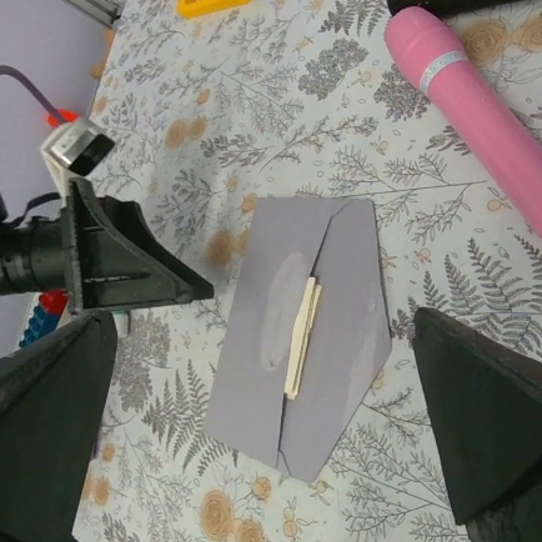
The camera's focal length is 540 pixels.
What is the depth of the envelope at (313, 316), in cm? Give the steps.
Physical size ≈ 22.0 cm
Opposite edges: (276, 467), (343, 199)
Apparent size = sqrt((343 - 276)^2 + (467 - 199)^2) = 276 px
Distance from the camera = focal length * physical size / apparent size = 540 * 22.0 / 276 = 43.0 cm
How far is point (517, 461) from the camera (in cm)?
8.8
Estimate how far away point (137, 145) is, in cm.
69.1
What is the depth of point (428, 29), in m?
0.379
